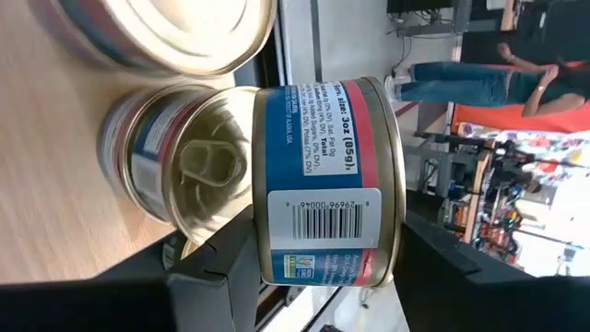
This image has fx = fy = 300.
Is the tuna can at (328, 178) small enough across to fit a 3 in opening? yes
